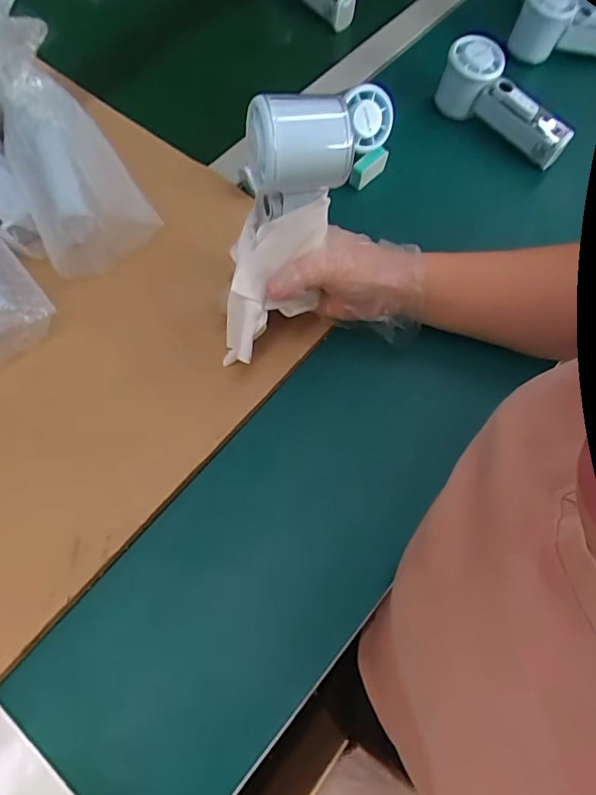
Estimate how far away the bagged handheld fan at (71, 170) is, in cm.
47.5
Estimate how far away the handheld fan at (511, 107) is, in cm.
57.6
